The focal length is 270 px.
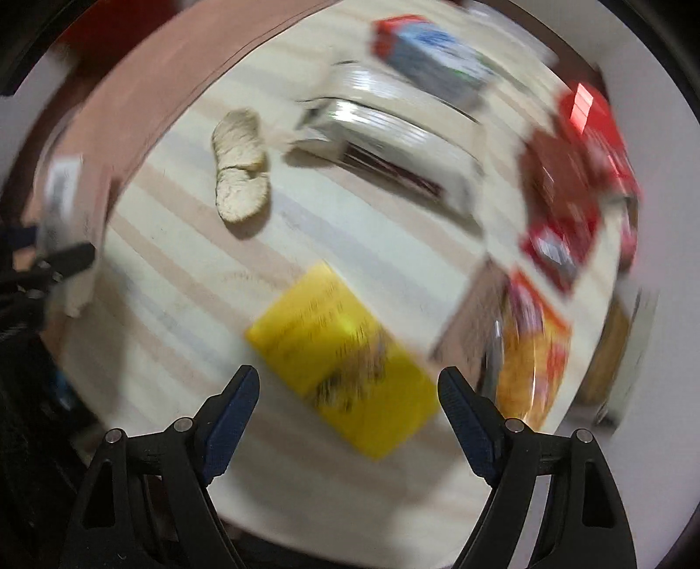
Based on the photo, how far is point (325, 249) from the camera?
0.19 m

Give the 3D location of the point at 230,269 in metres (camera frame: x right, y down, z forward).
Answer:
(-0.085, -0.021, 0.182)

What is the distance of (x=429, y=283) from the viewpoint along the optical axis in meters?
0.20

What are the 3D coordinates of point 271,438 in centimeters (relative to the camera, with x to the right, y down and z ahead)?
(-5.7, 10.4, 17.7)

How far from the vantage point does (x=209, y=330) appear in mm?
180

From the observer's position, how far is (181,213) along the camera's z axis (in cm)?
17.8

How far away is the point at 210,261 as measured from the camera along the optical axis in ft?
0.59

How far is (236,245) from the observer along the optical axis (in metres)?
0.18

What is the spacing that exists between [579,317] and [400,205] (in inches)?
9.00

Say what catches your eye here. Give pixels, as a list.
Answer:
- yellow box (345, 363)

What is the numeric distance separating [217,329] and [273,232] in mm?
81

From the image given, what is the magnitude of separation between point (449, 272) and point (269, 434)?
18.3 cm

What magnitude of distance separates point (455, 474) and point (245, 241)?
260mm

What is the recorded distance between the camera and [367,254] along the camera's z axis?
19.1 cm

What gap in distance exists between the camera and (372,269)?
19.2 cm
